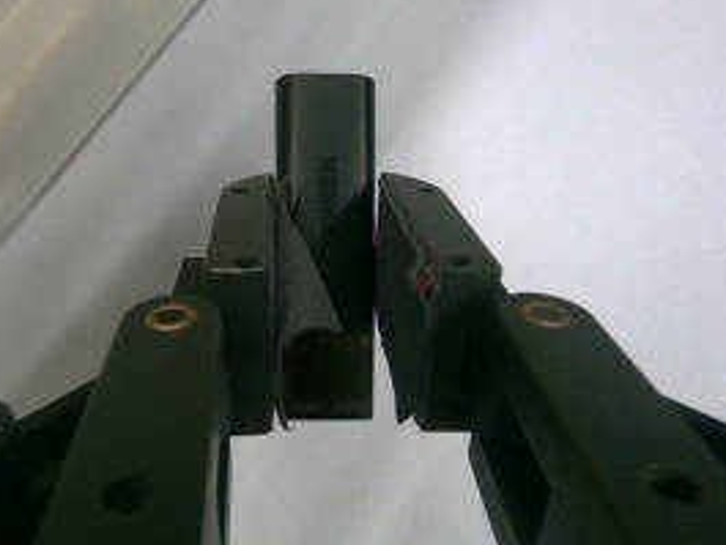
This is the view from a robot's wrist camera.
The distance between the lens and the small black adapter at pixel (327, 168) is 10 centimetres.
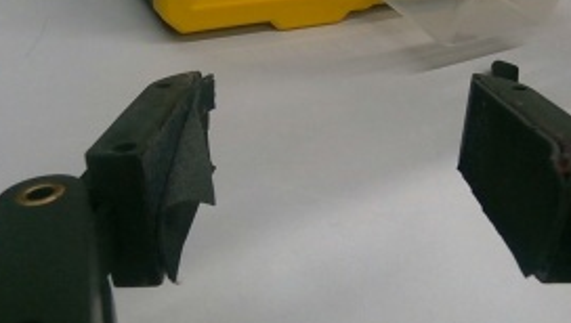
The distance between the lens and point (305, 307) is 16 centimetres.
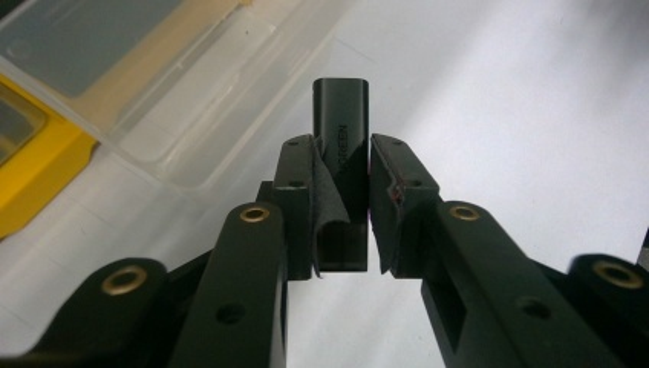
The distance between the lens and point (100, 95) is 17 centimetres.
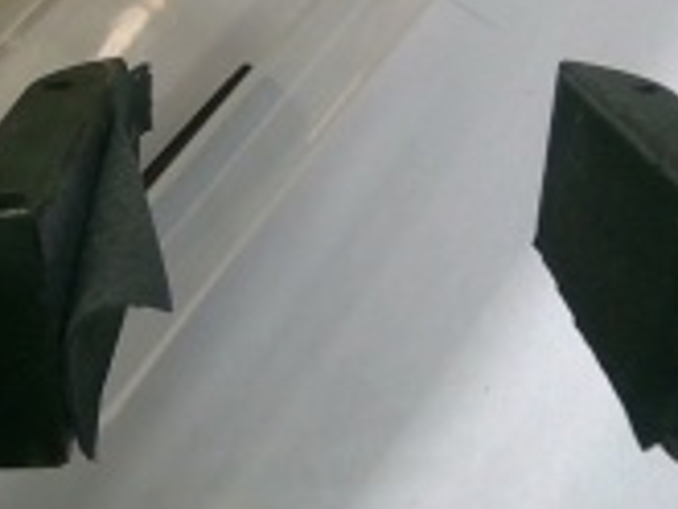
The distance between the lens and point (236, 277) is 21 centimetres.
